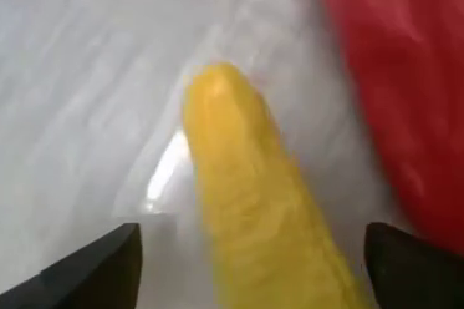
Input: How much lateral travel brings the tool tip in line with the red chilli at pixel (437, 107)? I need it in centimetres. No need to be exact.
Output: right: 5 cm
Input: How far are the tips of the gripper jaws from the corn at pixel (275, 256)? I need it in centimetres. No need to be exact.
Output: 1 cm
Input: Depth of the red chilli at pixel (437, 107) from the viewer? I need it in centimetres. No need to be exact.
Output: 11 cm
